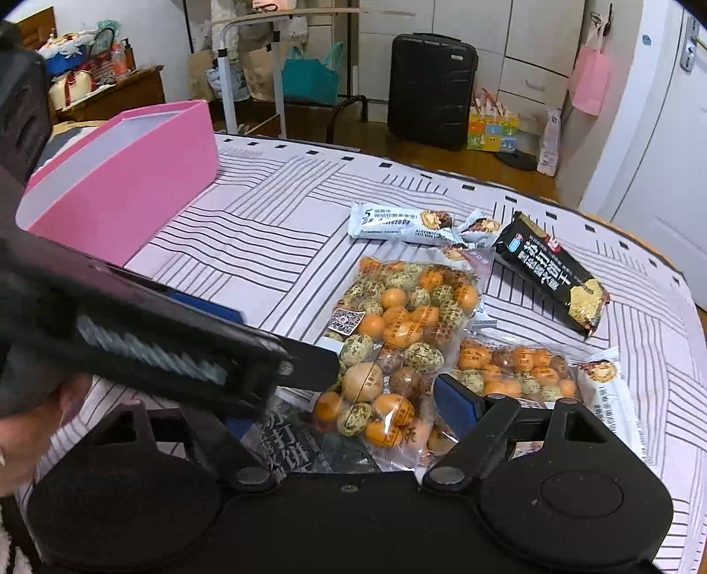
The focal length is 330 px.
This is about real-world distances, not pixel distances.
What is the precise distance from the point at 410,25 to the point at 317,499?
176.3cm

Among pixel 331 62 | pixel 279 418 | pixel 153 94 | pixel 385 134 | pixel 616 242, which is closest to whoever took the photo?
pixel 279 418

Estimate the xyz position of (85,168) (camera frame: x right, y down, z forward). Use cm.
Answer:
(-41.4, -21.2, 37.0)

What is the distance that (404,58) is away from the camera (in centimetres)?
114.0

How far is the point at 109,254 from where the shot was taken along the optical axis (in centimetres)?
29.8

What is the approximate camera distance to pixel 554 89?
1.18 metres

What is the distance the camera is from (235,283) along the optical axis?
285 mm

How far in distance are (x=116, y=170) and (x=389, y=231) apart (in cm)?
29.2

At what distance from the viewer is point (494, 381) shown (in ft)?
0.64

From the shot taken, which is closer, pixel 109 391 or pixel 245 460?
pixel 245 460

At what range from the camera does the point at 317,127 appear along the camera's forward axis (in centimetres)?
142.9

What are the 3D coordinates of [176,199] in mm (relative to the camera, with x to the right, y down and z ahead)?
(-218, -131, 369)

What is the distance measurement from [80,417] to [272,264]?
22.0 cm

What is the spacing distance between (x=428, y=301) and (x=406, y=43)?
1.40 m

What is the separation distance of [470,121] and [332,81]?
2.245 ft

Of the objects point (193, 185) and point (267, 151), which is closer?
point (193, 185)

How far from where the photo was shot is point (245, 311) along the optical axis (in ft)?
0.86

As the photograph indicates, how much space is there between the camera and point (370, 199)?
369mm

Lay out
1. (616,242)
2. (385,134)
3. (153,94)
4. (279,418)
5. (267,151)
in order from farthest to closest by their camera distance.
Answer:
(385,134), (153,94), (267,151), (616,242), (279,418)

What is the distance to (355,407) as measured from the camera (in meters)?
0.17

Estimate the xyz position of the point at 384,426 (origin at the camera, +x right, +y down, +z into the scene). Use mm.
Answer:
(17, 63, 166)

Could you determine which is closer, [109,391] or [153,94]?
[109,391]

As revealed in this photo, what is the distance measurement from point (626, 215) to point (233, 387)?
140.4 cm
